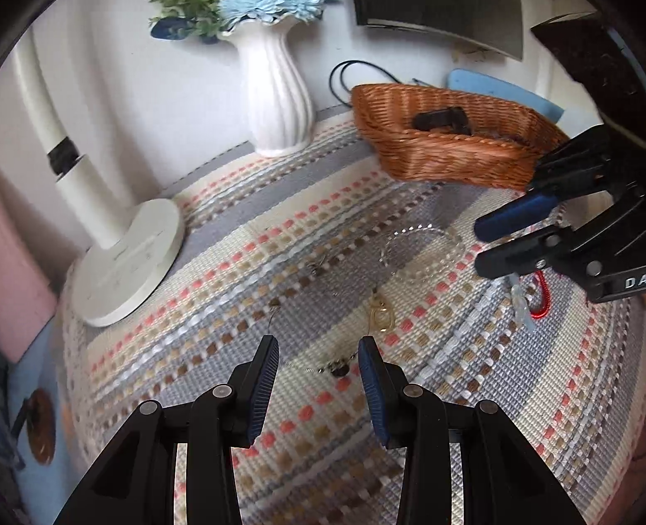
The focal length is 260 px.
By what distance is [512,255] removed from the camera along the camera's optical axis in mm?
106

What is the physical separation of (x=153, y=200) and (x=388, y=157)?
0.851 feet

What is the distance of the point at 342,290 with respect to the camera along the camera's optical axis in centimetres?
16.5

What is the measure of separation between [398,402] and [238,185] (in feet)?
0.842

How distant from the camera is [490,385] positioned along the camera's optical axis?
112mm

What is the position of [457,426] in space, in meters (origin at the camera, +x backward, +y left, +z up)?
(-0.060, -0.043, -0.051)

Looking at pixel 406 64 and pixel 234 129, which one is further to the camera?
pixel 406 64

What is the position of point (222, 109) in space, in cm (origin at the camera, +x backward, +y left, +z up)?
(-28.5, 13.5, 21.1)

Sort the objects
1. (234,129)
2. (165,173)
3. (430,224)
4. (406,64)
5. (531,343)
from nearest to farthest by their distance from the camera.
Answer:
(531,343), (430,224), (165,173), (234,129), (406,64)

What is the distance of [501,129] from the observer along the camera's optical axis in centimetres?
27.3

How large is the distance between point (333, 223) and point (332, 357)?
10.9 cm

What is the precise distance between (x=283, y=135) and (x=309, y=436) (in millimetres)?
282

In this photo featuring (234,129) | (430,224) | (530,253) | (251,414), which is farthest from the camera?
(234,129)

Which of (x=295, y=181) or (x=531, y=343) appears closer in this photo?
(x=531, y=343)

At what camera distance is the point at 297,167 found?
0.266 meters

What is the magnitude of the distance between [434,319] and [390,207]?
107mm

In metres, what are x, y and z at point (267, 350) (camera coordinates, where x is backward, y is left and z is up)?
(-0.104, 0.024, -0.038)

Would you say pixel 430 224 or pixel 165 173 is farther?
pixel 165 173

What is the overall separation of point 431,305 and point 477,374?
0.174ft

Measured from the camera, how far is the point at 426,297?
0.154 metres

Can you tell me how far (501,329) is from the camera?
131mm

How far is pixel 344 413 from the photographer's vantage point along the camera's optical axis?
11.6 centimetres

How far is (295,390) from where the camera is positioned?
12.7 cm
